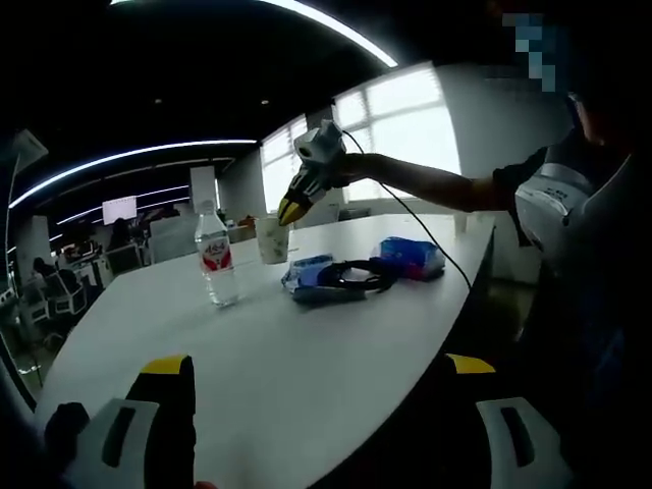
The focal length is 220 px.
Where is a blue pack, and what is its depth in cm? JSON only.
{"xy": [411, 258], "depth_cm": 37.0}
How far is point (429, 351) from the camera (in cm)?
17.2
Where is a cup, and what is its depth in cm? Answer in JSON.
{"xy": [273, 239], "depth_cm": 38.8}
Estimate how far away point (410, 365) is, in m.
0.162
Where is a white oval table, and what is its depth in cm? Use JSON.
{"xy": [306, 346], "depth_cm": 21.3}
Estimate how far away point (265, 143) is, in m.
4.446
